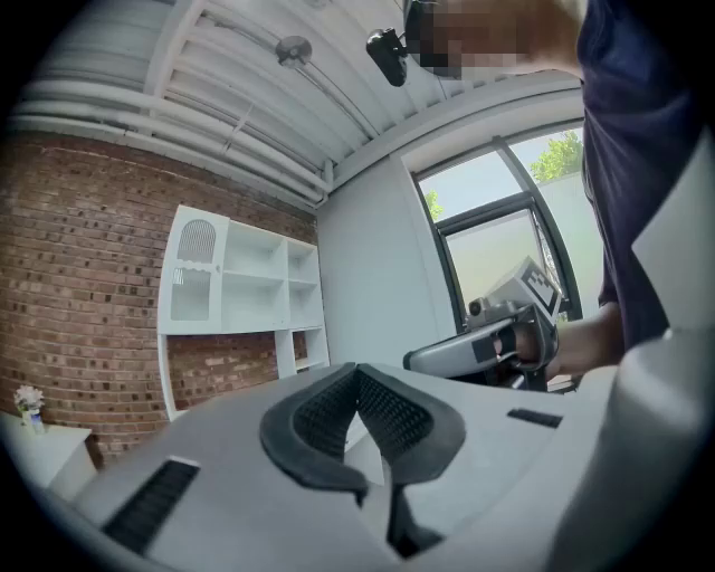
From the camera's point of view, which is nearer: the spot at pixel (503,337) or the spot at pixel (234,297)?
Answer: That's the spot at pixel (503,337).
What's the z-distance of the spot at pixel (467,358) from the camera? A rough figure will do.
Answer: The camera is 110 mm from the spot at pixel (467,358).
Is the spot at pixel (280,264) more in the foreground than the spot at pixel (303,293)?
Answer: Yes.
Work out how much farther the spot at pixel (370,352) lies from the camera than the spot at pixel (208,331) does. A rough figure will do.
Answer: The spot at pixel (370,352) sits 683 mm further back.
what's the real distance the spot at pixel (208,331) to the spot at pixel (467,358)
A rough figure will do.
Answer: Estimated: 951 mm.
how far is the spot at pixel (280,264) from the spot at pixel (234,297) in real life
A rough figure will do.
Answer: About 392 mm apart.
